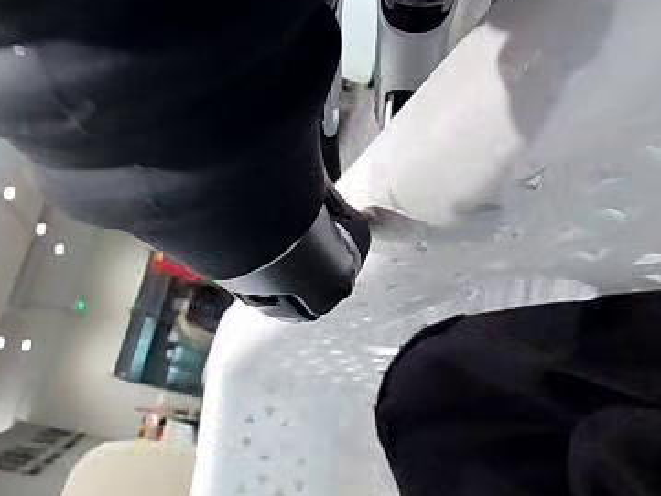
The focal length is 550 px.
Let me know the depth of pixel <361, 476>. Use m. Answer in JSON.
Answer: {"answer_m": 0.253}
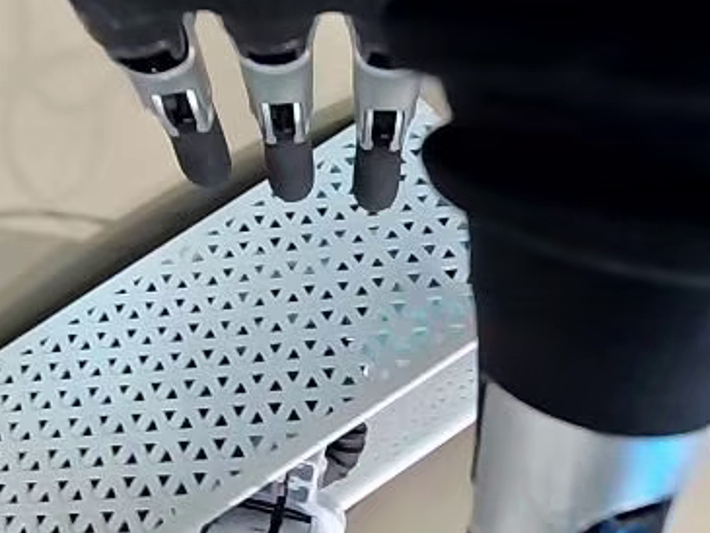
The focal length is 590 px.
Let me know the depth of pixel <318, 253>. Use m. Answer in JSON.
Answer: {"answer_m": 0.273}
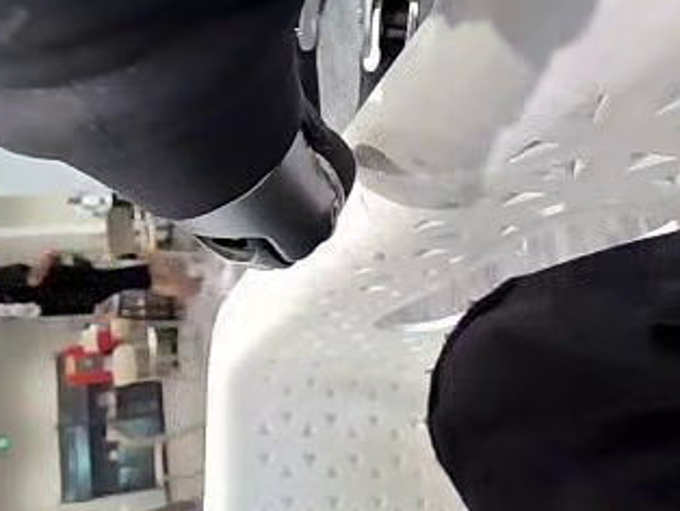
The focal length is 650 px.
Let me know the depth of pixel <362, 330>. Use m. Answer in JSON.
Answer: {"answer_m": 0.216}
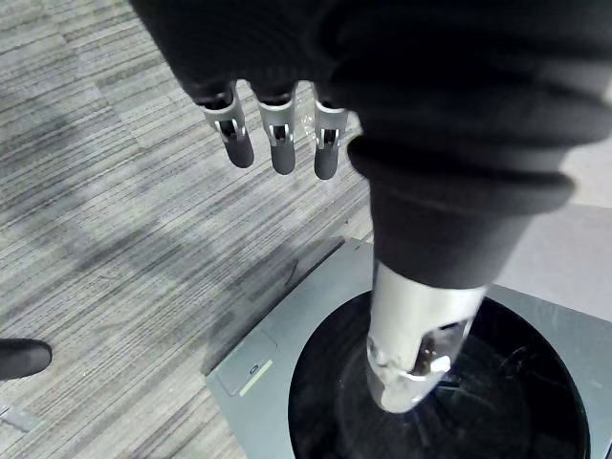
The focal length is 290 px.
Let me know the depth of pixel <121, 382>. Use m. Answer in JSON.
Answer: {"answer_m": 0.587}
